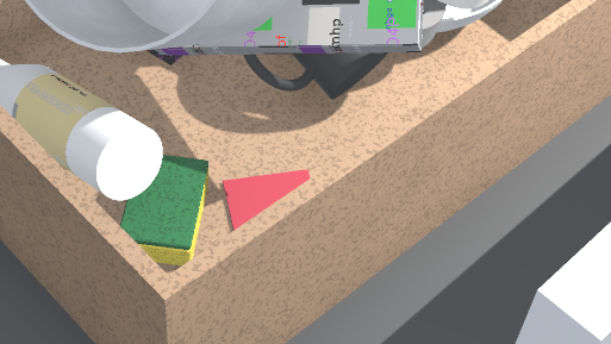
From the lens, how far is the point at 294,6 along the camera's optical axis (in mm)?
868

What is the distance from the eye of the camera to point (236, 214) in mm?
921

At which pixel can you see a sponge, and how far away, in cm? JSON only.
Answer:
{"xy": [169, 211], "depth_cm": 88.6}

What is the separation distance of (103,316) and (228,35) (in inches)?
8.70

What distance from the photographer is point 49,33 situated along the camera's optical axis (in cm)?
103.9

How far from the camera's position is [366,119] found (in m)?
0.999

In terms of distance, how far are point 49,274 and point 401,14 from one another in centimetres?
32.4

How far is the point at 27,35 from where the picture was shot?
103.5 cm

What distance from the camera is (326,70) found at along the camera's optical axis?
964mm

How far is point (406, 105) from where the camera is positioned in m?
1.012

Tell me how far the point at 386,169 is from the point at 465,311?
163 mm

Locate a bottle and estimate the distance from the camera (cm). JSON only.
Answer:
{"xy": [72, 124], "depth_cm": 85.2}

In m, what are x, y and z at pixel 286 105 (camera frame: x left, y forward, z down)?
(0.017, 1.003, -0.059)

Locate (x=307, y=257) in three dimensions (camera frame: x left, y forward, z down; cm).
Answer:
(-0.2, 78.4, 5.9)

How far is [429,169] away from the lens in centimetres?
84.1
